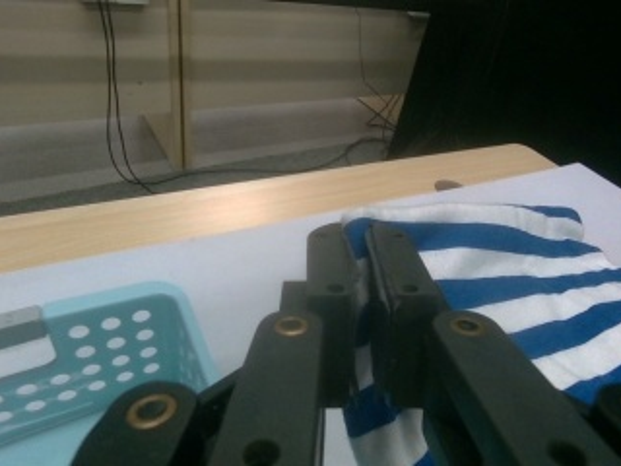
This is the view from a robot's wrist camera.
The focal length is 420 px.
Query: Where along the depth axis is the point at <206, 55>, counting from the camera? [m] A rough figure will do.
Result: 1.3m
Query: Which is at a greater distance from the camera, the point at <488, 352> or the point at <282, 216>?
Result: the point at <282, 216>
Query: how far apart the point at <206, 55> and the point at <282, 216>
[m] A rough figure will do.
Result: 1.1m
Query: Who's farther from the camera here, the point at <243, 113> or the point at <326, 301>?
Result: the point at <243, 113>
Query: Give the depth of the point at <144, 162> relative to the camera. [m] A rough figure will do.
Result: 1.6m
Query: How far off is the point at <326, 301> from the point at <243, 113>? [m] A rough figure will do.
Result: 2.0m
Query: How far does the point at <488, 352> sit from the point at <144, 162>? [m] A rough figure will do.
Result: 1.6m
